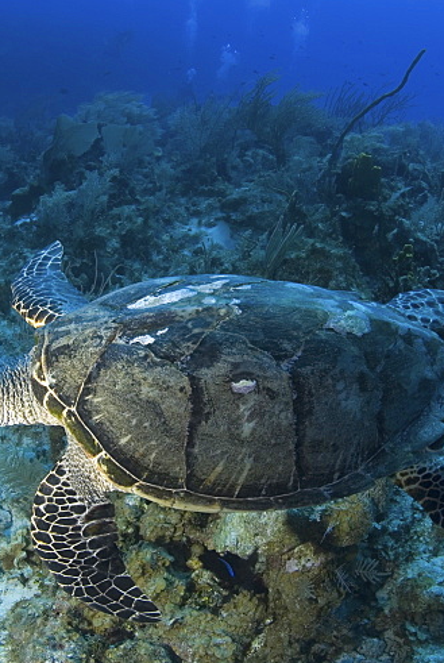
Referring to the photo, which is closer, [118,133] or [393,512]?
[393,512]

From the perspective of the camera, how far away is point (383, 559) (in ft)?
11.5

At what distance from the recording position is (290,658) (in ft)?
10.4

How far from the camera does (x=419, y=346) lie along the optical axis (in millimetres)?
3521

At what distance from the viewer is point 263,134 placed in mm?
9829

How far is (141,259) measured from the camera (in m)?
6.06

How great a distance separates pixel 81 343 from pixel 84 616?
1.54 metres

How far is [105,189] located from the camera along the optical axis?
6.65 meters

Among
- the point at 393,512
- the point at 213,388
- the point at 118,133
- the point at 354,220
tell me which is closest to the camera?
the point at 213,388

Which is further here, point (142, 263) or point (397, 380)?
point (142, 263)

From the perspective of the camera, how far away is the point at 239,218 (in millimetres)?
6605

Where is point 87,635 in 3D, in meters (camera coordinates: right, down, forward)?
(-0.75, 1.67, 3.27)

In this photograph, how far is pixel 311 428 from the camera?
3152 mm

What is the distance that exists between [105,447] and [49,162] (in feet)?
19.0

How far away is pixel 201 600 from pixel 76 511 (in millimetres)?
854

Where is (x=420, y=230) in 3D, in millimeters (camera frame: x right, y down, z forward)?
(1859, -971, 5893)

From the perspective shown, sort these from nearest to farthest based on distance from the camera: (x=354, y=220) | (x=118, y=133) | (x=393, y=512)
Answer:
1. (x=393, y=512)
2. (x=354, y=220)
3. (x=118, y=133)

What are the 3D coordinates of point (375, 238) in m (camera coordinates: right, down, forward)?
(1.39, -0.86, 5.67)

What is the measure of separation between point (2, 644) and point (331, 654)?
5.93 ft

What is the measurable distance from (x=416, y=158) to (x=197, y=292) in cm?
829

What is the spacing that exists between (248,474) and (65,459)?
1.11 metres

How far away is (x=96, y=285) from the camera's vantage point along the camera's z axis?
5624 millimetres

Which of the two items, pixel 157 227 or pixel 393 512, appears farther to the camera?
pixel 157 227
